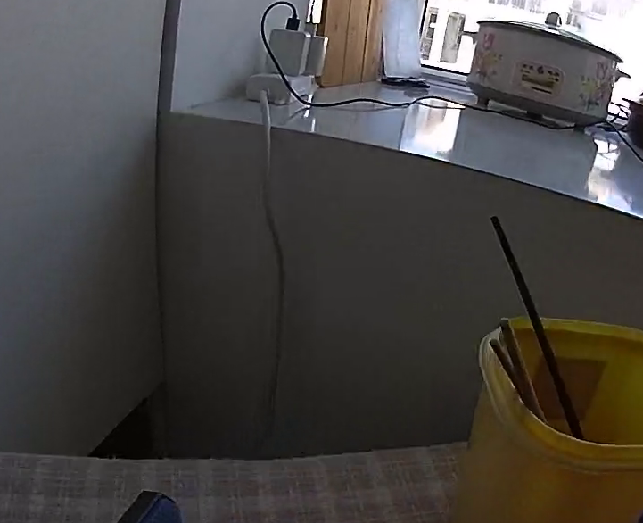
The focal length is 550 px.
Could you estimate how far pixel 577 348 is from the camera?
305mm

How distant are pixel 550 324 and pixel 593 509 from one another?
0.114 metres

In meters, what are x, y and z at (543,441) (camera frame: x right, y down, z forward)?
(0.094, 0.075, 0.212)

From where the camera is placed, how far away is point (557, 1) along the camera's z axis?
993mm

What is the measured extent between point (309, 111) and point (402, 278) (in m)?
0.213

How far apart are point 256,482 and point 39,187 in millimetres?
277

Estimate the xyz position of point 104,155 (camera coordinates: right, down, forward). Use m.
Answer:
(-0.192, -0.097, 0.456)

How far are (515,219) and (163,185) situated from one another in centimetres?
33.7

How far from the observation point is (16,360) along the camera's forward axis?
401 mm

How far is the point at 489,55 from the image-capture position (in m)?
0.839

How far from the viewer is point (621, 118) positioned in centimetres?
95.7

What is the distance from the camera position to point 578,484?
211mm

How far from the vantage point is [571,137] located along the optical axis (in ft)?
2.385

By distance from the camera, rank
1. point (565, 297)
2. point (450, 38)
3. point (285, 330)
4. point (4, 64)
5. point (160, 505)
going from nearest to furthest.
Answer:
point (160, 505) < point (4, 64) < point (565, 297) < point (285, 330) < point (450, 38)

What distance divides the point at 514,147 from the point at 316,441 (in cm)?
37.8

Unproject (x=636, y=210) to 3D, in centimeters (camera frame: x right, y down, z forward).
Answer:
(25.9, -5.1, 40.6)

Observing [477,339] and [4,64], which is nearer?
[4,64]

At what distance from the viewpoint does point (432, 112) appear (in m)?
0.677

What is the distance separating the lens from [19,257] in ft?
1.270

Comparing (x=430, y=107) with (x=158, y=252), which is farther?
(x=430, y=107)

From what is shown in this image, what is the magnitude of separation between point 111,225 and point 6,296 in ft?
0.437

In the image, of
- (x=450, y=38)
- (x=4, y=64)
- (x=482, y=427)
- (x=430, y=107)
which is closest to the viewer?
(x=482, y=427)

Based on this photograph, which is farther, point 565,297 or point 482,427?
point 565,297
